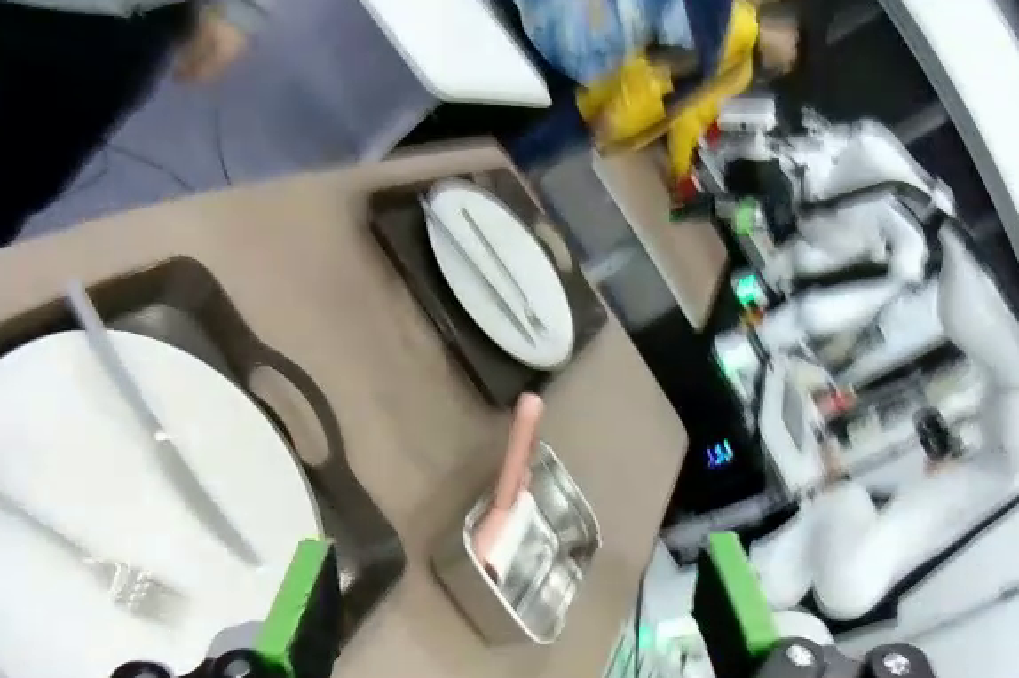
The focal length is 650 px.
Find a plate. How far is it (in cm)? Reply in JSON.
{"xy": [521, 252], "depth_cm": 86.5}
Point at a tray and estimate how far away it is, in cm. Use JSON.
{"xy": [174, 302], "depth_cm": 43.0}
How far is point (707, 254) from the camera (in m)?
2.51
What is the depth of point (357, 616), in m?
0.42
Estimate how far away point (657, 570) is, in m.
1.07
